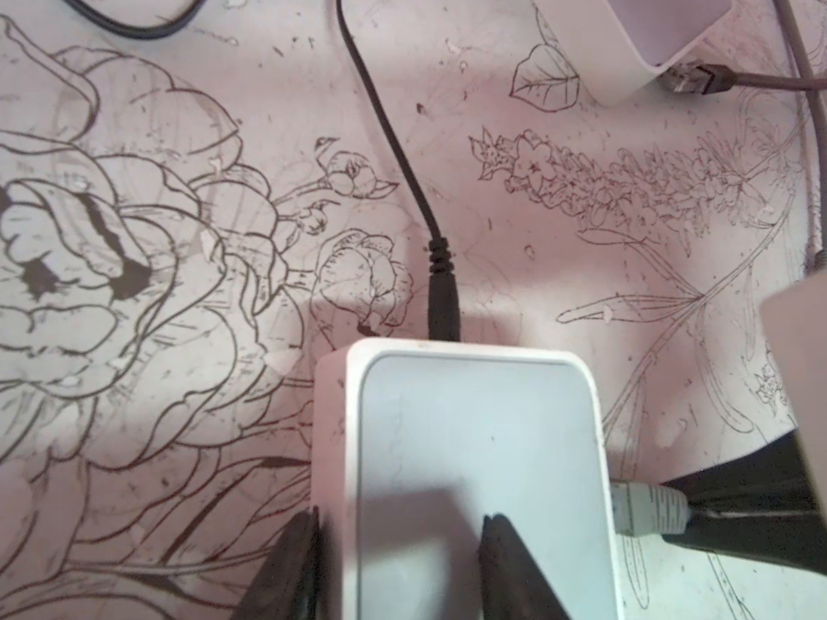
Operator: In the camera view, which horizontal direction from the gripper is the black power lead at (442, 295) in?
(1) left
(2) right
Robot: (2) right
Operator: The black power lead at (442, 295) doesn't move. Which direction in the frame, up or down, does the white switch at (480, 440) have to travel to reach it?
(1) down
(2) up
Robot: (2) up
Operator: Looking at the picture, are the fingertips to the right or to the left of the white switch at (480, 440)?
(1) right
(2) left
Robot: (2) left
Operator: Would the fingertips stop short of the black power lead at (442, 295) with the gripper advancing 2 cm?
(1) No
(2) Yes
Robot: (2) Yes
